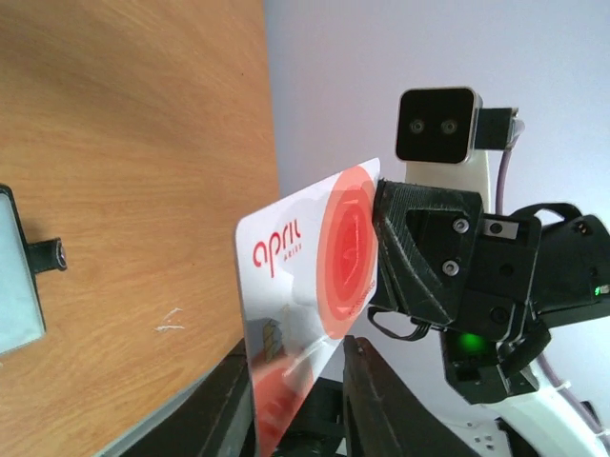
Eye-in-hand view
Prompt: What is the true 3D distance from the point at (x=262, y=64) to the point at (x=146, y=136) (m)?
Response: The distance is about 0.414 metres.

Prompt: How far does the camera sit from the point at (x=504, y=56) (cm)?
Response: Roughly 66.6 centimetres.

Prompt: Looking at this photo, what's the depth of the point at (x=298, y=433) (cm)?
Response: 41.5 centimetres or so.

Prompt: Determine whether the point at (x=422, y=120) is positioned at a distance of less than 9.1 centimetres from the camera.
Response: no

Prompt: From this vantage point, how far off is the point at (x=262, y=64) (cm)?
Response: That's 71.8 centimetres.

